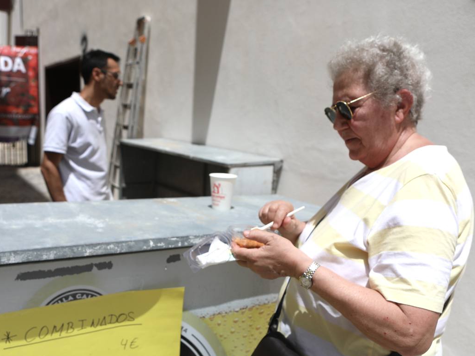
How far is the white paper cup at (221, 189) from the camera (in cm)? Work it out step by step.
Edges: (222, 172), (222, 210)
Actual size ≈ 17.9 cm
Size in pixels = 210 − 172 = 38 px
Focal length ≈ 420 px
Depth = focal length × actual size / size in pixels = 420 × 17.9 / 38 = 197.8 cm
